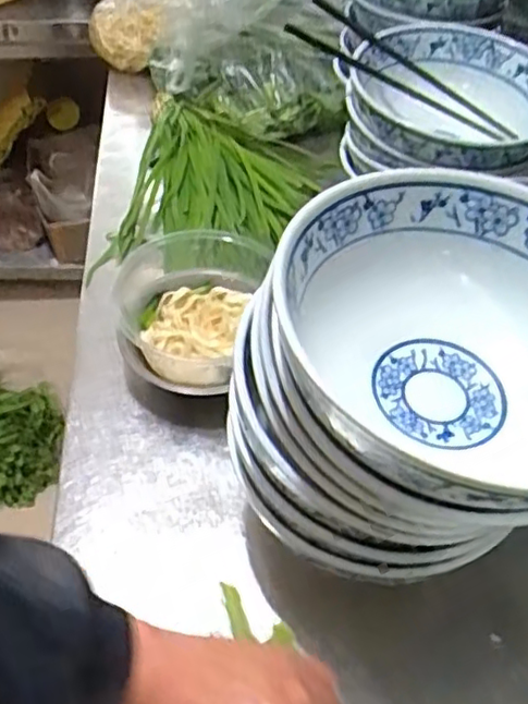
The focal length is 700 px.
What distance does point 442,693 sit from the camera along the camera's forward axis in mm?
504

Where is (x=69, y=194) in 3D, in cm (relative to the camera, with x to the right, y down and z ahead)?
(-46.3, -37.4, 164.9)

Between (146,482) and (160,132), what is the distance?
47.1cm

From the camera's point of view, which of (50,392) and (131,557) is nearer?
(131,557)

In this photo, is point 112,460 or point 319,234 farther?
point 112,460

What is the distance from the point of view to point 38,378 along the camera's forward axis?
5.143ft

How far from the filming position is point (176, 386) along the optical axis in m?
0.61

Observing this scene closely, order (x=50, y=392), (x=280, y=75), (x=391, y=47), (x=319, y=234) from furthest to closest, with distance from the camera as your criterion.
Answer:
(x=50, y=392) > (x=280, y=75) > (x=391, y=47) > (x=319, y=234)

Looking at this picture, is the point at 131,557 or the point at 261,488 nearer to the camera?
the point at 261,488

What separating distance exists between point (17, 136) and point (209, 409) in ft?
4.98

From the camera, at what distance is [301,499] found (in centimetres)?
42.3

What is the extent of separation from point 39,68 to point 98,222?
1.09 m

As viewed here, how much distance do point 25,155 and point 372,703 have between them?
174.5 centimetres

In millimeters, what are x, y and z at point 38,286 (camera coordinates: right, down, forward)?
(-577, -169, 1776)

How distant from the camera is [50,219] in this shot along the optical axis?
1629 mm

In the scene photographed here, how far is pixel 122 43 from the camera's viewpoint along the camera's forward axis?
1032 mm

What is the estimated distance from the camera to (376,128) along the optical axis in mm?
657

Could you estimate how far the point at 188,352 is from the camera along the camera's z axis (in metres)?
0.65

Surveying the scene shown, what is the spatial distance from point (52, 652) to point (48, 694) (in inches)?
0.88

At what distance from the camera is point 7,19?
1.25 m

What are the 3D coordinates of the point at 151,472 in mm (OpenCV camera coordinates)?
(-97, 103, 603)

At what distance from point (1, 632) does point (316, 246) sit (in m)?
0.25

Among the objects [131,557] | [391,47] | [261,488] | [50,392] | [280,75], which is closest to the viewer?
[261,488]
